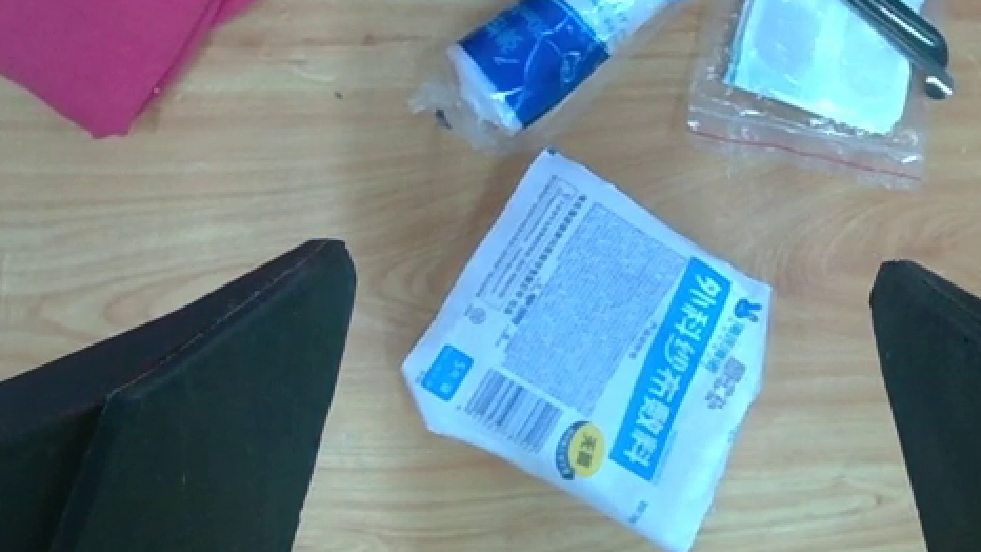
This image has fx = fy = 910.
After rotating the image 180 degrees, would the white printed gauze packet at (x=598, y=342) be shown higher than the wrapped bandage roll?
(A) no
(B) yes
(B)
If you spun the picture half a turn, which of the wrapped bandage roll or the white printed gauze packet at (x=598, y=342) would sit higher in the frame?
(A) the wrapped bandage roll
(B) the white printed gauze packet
(B)
